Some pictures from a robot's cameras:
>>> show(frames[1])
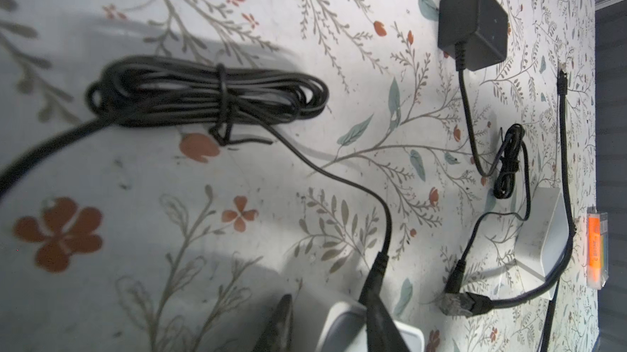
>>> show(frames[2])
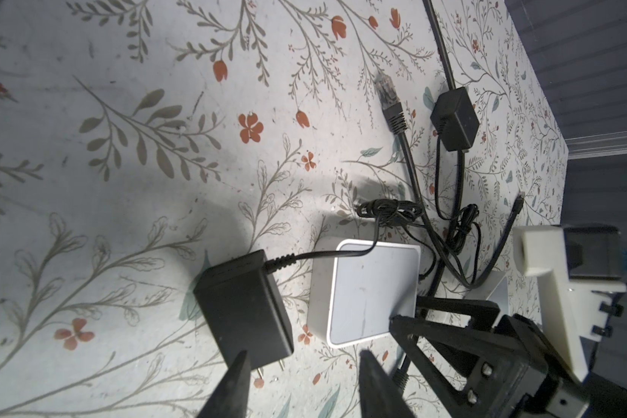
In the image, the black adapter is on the right.
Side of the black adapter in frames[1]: right.
